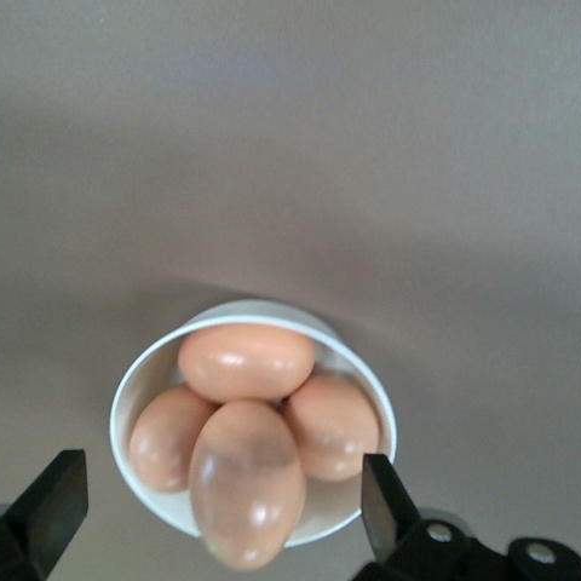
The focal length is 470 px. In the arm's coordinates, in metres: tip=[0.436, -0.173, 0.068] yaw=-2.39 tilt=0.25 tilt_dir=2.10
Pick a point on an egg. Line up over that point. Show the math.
Egg: pixel (247, 478)
Spot straight below the gripper: (233, 430)
Gap right in the image ≈ 0.006 m
Gap up in the image ≈ -0.014 m
Image right, in the arm's axes = (cos(yaw), sin(yaw)) = (cos(-2.39), sin(-2.39)) = (-0.731, -0.683)
Image up, in the arm's axes = (-sin(yaw), cos(yaw)) = (0.683, -0.731)
Move = gap right · image right + gap up · image up = 0.006 · (-0.731, -0.683) + (-0.014) · (0.683, -0.731) = (-0.014, 0.006) m
New position = tip + move = (0.436, -0.173) + (-0.014, 0.006) = (0.422, -0.167) m
Distance to move = √((-0.014)² + 0.006²) = 0.015 m
Lined up already (within 0.02 m)? 0.015 < 0.02, so yes
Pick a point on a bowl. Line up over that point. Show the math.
Bowl: pixel (333, 502)
Spot straight below the gripper: (233, 430)
Gap right in the image ≈ 0.043 m
Gap up in the image ≈ -0.048 m
Image right, in the arm's axes = (cos(yaw), sin(yaw)) = (cos(-2.39), sin(-2.39)) = (-0.731, -0.683)
Image up, in the arm's axes = (-sin(yaw), cos(yaw)) = (0.683, -0.731)
Move = gap right · image right + gap up · image up = 0.043 · (-0.731, -0.683) + (-0.048) · (0.683, -0.731) = (-0.064, 0.006) m
New position = tip + move = (0.436, -0.173) + (-0.064, 0.006) = (0.372, -0.167) m
Distance to move = √((-0.064)² + 0.006²) = 0.064 m
Lined up already (within 0.02 m)? 0.064 ≥ 0.02, so no
